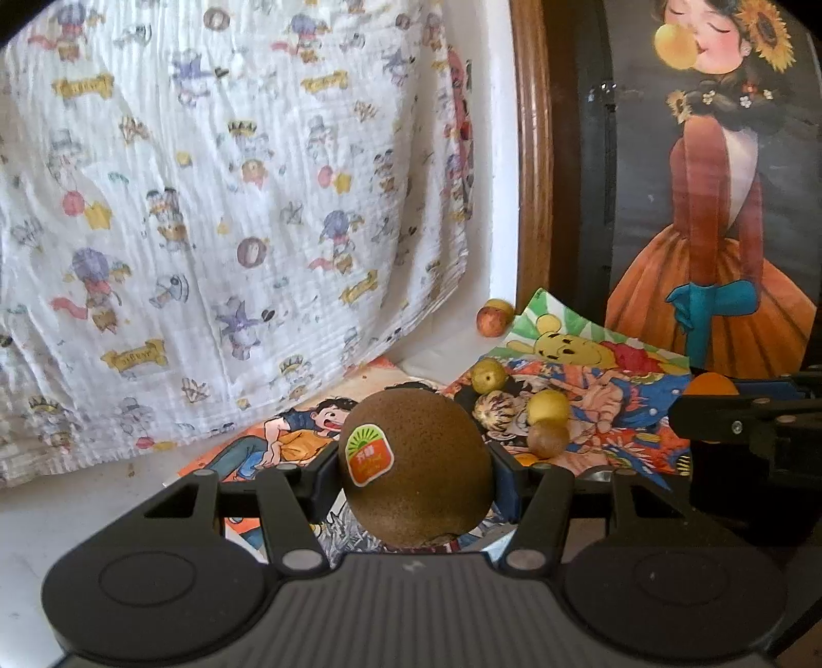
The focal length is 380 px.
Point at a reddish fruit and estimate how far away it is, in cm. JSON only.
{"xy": [492, 320], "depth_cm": 76.3}
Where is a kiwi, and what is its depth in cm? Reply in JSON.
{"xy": [416, 468], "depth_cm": 11.3}
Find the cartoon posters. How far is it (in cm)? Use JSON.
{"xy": [616, 437], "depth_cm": 45.1}
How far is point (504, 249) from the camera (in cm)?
82.4
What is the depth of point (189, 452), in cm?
40.5
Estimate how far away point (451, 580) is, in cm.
5.6
